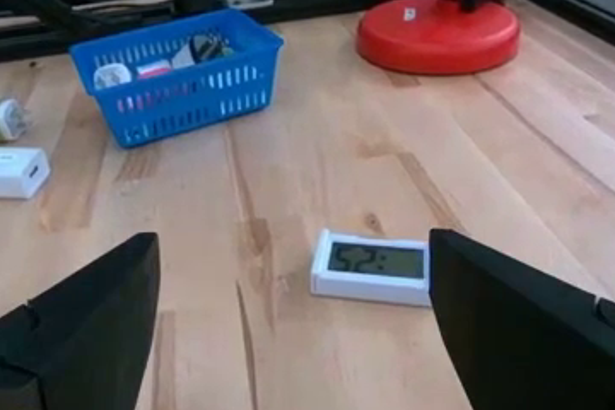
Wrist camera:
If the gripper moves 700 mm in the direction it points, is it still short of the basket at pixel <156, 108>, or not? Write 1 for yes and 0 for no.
0
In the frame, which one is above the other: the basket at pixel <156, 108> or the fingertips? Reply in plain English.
In the frame, the basket at pixel <156, 108> is above the fingertips.
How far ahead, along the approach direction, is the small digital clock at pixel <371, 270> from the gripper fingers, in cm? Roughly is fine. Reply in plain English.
Along where the gripper points, the separation between its tips and the small digital clock at pixel <371, 270> is 15 cm.
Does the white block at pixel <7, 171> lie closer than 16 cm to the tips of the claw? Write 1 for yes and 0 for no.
0
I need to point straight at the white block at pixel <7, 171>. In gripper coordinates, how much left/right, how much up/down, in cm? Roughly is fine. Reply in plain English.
The in-plane displacement from the gripper axis to the white block at pixel <7, 171> amounts to 18 cm left and 8 cm down.
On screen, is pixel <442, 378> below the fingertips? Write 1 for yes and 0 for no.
1.
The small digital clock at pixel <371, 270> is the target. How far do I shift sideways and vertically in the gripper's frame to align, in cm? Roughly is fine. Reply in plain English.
The sideways and vertical offset from the gripper's axis to the small digital clock at pixel <371, 270> is 5 cm right and 9 cm down.
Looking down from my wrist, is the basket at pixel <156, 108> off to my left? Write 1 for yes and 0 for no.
1
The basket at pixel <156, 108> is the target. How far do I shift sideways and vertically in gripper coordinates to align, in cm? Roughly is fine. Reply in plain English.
In the tool frame, pointing the fingers straight at the basket at pixel <156, 108> calls for a shift of 8 cm left and 5 cm down.
